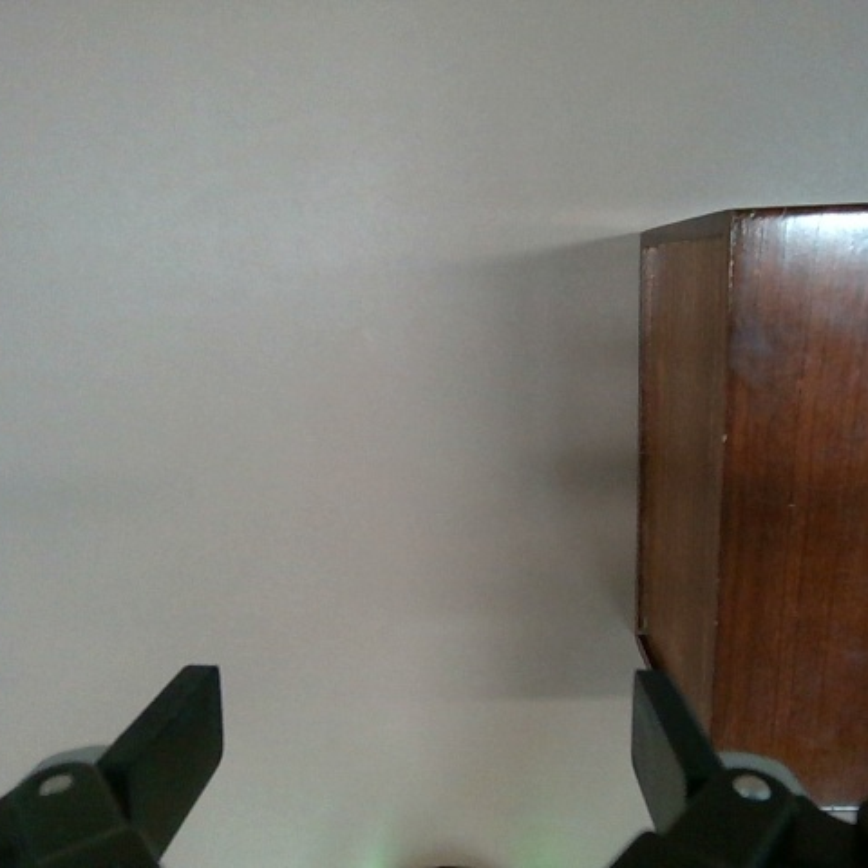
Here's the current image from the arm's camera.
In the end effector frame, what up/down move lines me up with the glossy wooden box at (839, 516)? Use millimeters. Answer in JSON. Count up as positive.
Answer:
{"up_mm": 5}
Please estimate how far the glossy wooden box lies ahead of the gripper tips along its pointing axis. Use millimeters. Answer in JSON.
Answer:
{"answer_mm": 208}
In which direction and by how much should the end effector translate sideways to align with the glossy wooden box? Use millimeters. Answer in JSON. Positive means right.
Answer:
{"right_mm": 206}
